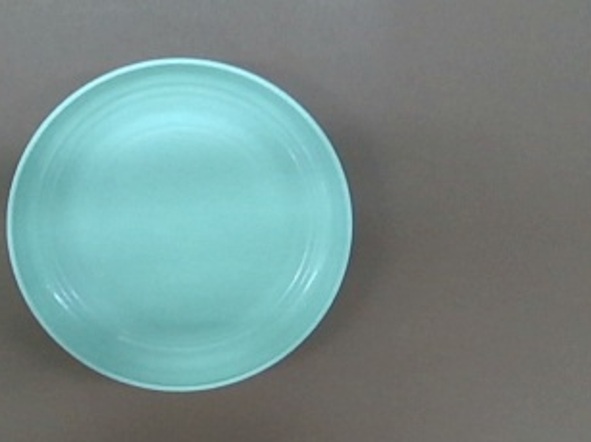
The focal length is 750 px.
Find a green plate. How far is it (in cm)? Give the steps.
Position in the image: (178, 221)
Endpoints: (6, 224), (351, 224)
Span in pixels = 351 − 6 = 345 px
Real span ≈ 19.7 cm
Distance from the camera = focal length × real span / span in pixels = 750 × 19.7 / 345 = 42.8 cm
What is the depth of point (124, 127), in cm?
42.9
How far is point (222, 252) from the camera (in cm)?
45.6
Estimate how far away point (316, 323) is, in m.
0.448
